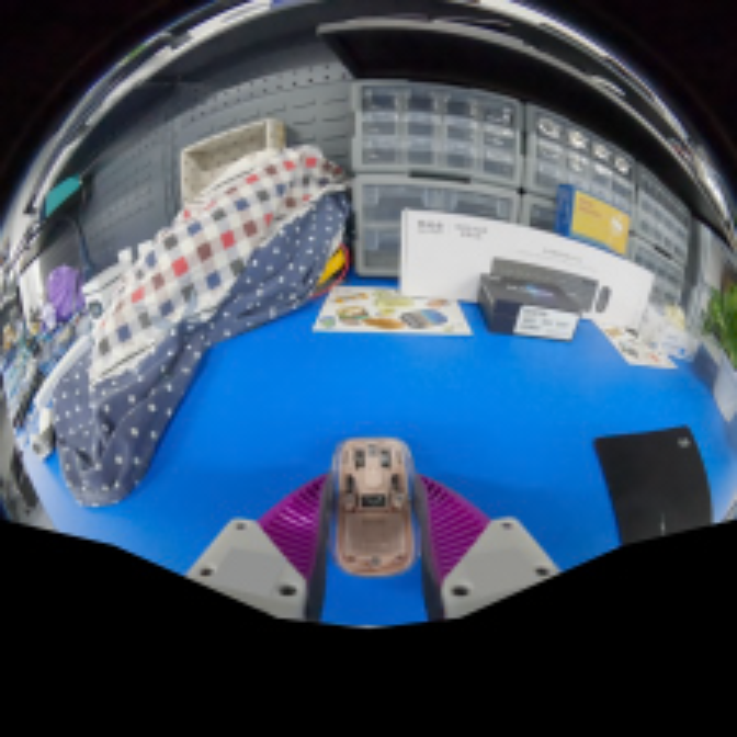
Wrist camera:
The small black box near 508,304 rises 5.6 centimetres from the table.
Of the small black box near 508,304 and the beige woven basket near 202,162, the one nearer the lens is the small black box.
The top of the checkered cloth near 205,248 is 23.9 centimetres above the table.
